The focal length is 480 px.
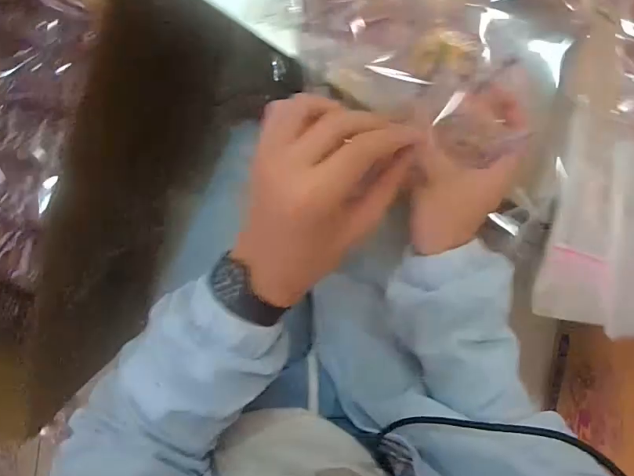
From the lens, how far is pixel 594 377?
0.972 m

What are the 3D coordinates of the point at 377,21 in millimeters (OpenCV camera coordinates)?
(58, -219, 453)

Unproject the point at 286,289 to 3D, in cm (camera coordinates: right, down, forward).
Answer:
(-2.0, 3.3, 30.7)

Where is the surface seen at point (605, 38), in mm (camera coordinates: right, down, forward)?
(358, -243, 488)

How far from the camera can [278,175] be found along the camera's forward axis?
280 millimetres

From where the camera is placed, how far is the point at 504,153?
13.29 inches

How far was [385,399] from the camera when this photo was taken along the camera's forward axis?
0.415 meters

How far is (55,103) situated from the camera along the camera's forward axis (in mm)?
585

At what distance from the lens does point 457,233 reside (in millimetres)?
362

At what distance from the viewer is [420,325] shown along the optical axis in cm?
35.9

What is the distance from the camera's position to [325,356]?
1.700 ft

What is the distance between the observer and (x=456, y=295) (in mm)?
329
